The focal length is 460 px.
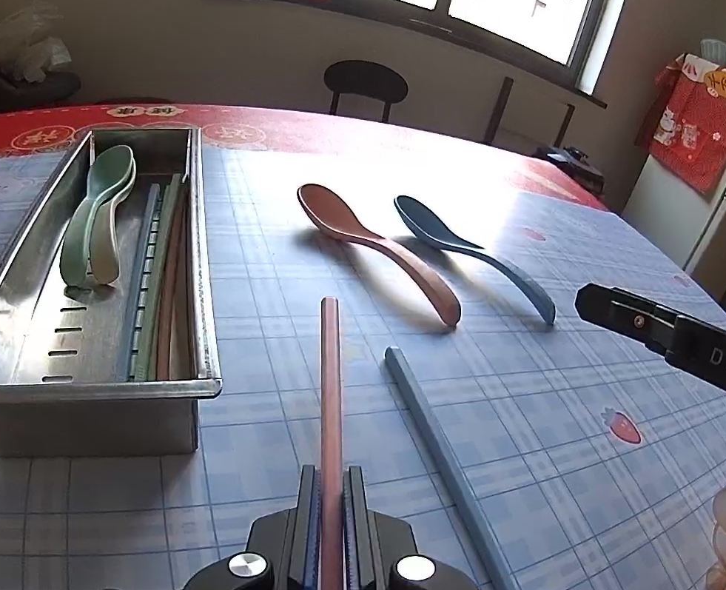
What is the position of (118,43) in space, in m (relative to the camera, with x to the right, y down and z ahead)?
(-0.637, -0.719, 0.981)

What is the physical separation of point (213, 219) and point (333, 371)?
0.624 feet

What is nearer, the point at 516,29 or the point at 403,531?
the point at 403,531

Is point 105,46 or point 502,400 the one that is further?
point 105,46

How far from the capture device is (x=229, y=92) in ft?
3.904

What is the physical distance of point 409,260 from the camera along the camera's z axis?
271mm

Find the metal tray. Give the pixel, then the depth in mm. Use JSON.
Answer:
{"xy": [78, 389], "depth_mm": 113}

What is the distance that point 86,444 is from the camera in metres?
0.130

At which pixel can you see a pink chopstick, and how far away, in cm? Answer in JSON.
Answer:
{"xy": [331, 387], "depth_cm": 14.6}

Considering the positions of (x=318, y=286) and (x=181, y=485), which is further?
(x=318, y=286)

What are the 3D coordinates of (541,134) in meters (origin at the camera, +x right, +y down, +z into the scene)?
(0.703, -0.649, 1.633)

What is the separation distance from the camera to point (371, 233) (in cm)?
30.3

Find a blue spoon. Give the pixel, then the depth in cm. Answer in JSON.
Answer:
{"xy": [474, 254], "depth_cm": 31.8}

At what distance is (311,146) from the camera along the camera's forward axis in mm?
486

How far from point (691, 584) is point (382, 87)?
1.334 m

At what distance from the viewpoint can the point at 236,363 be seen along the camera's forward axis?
19.3cm

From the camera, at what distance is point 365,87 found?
1245mm

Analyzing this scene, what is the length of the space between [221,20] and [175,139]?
39.31 inches

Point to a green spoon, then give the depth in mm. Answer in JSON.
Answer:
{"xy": [77, 242], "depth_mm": 209}

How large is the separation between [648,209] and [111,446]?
2.081 metres

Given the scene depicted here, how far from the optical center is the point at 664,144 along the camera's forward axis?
1568 mm

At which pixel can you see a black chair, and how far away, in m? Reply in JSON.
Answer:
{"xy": [366, 87], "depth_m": 1.245}

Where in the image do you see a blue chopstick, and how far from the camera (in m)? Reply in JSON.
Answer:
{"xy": [444, 461], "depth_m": 0.176}
